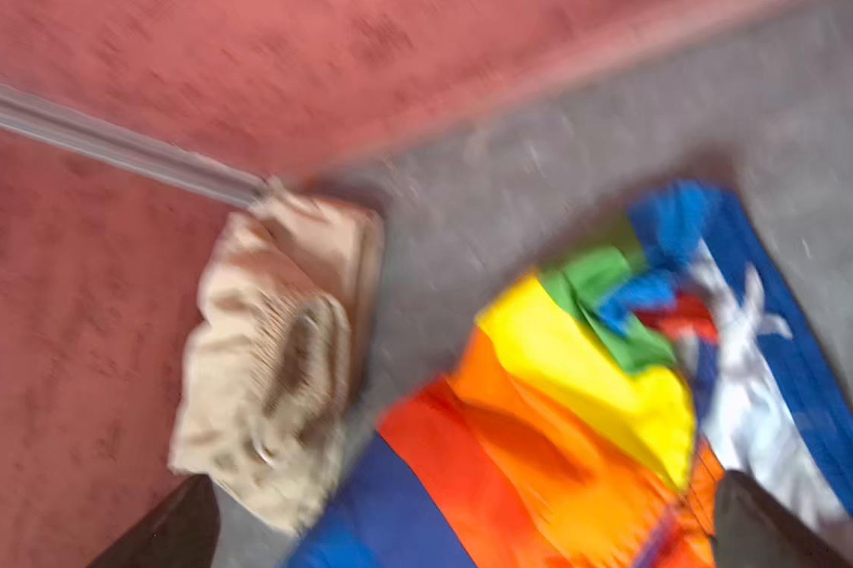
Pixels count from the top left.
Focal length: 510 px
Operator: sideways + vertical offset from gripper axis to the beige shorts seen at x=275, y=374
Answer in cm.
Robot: 17.0 centimetres left and 25.7 centimetres down.
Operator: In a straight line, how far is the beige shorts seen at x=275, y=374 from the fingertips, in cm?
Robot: About 43.8 centimetres.
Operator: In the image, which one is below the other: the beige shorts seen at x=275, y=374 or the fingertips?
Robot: The fingertips.
